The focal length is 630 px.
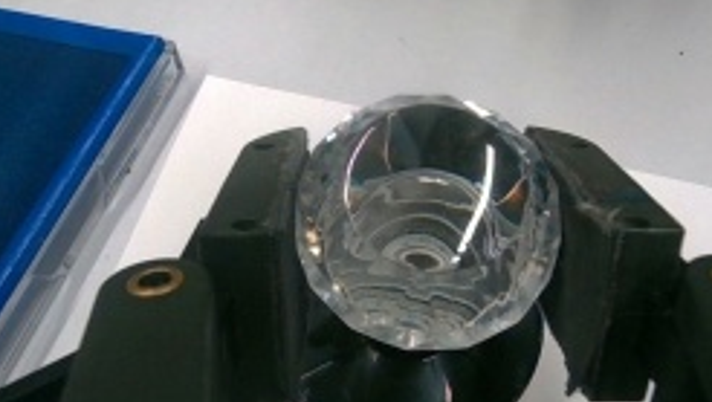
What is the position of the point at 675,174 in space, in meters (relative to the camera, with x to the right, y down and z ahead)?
(0.095, -0.008, 0.183)

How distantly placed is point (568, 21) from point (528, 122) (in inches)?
1.94

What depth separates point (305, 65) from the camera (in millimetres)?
215

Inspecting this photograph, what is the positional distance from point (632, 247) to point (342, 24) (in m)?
0.172

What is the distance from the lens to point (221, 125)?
0.203 meters

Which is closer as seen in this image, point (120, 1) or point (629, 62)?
point (629, 62)

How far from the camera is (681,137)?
0.190m

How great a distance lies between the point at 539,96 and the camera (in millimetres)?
201

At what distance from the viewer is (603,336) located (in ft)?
0.240

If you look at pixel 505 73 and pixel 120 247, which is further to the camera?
pixel 505 73

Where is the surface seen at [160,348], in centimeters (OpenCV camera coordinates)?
(-2.0, 1.5, 6.5)

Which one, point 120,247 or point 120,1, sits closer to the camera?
point 120,247

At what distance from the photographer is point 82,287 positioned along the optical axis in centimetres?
17.5

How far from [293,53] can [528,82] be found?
8.0 centimetres

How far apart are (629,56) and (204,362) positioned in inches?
7.57

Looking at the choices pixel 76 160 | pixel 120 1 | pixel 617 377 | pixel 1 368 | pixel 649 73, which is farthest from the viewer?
pixel 120 1

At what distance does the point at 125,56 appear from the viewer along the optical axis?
202mm

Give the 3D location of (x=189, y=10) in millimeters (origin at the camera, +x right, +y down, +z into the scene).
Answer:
(-60, -69, 234)

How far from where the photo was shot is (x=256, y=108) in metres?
0.206

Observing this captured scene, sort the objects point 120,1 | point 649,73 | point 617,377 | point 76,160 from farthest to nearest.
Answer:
point 120,1 > point 649,73 > point 76,160 > point 617,377

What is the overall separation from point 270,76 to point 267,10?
3.3 centimetres

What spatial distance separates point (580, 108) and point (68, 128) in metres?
0.156

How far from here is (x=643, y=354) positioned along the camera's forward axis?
0.241 feet
